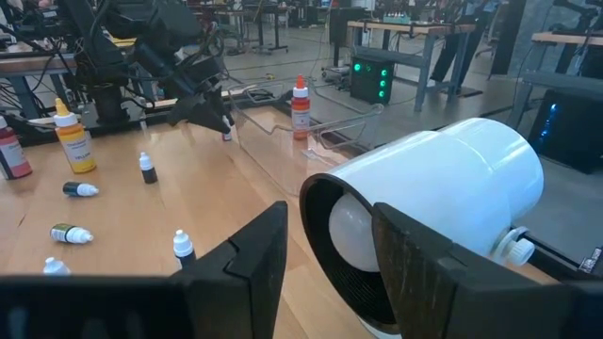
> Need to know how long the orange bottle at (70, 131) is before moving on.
12.0 centimeters
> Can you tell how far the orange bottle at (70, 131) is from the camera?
46.0 centimeters
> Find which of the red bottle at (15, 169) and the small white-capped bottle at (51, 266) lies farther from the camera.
the red bottle
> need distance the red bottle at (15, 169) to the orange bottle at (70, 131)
10.9 centimeters
